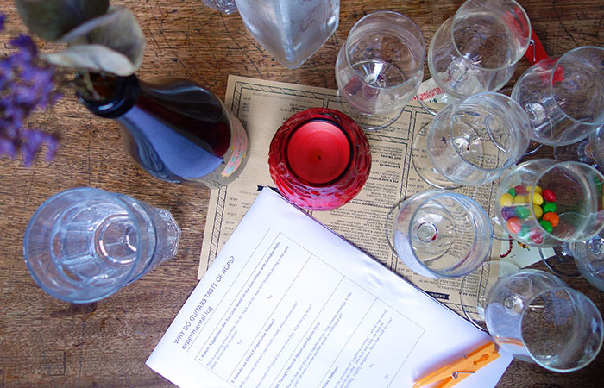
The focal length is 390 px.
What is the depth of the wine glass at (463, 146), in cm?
50.6
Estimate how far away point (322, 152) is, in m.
0.437
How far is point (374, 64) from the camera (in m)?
0.505
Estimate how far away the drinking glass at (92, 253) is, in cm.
45.2
